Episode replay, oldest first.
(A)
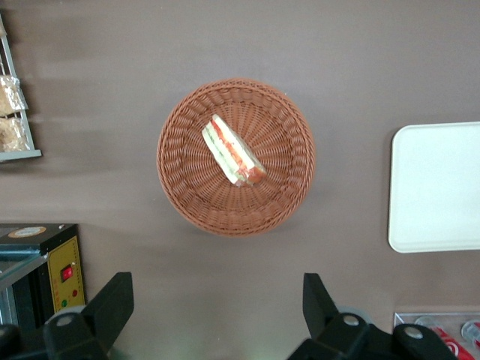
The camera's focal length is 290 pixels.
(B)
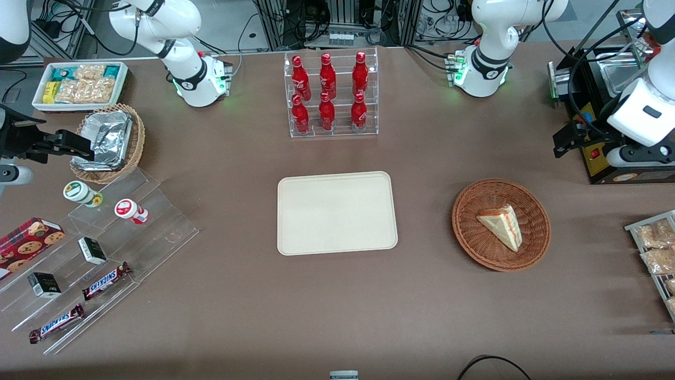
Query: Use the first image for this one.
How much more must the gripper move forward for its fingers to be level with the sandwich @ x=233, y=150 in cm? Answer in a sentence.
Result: That'd be 33.6cm.
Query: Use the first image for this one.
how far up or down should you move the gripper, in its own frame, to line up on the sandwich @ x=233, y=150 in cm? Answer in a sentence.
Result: I'd say 5.4cm up.
